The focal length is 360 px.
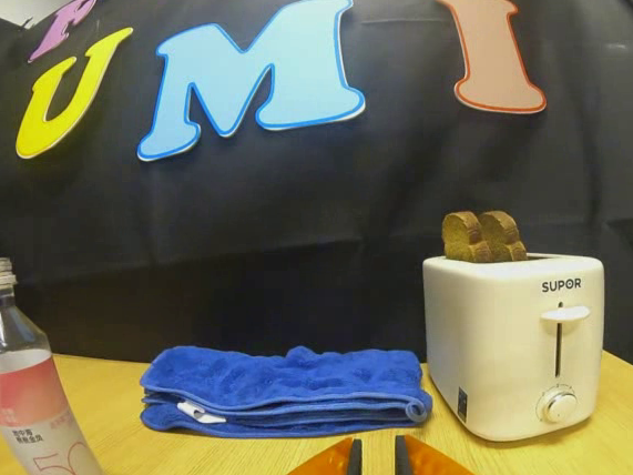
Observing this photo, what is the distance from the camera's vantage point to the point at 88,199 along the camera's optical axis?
0.507 m

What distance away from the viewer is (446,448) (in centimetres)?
21.6

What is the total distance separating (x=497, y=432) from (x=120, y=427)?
0.365 m

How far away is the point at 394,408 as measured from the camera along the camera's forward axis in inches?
10.62

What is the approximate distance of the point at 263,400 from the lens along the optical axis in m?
0.294

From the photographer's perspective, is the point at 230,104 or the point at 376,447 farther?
the point at 230,104

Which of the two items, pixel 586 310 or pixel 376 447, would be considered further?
pixel 376 447

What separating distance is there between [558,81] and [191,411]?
0.726 meters

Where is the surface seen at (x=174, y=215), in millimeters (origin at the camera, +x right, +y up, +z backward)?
(-203, 40, -478)

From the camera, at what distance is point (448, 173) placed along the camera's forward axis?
446 mm

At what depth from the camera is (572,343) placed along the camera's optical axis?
19.5 centimetres

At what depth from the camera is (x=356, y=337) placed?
446mm

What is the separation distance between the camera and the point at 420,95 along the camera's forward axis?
45.3 centimetres

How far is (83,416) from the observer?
11.84 inches

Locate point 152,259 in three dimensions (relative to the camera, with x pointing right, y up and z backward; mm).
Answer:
(-243, -27, -483)

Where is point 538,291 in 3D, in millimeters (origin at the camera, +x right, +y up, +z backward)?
(150, -37, -204)

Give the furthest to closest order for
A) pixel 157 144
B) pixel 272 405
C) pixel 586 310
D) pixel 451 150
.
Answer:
1. pixel 157 144
2. pixel 451 150
3. pixel 272 405
4. pixel 586 310

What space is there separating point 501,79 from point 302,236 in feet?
1.343

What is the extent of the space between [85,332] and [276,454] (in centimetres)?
48.0

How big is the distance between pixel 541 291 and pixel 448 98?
0.369 meters

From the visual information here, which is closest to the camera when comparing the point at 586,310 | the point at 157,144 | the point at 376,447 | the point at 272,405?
the point at 586,310

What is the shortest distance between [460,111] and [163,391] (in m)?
0.546

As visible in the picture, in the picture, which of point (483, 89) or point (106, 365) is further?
point (106, 365)
